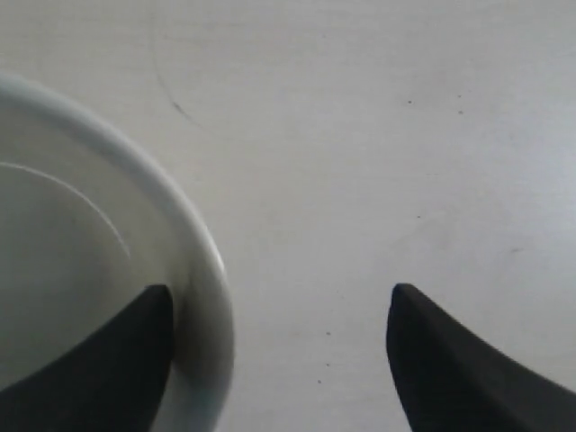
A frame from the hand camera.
Q: Can you tell me which is farther away, the spot at pixel (111, 284) or the spot at pixel (72, 357)?
A: The spot at pixel (111, 284) is farther.
Q: What's the range from the camera to the spot at pixel (356, 287)? A rough figure will do.
A: I'd say 176 millimetres.
Q: Tell me: the spot at pixel (36, 101) or the spot at pixel (331, 265), which is nearer the camera?
A: The spot at pixel (36, 101) is closer to the camera.
Q: Depth of the spot at pixel (484, 162) from the viewer? A rough figure will do.
A: About 183 millimetres from the camera.
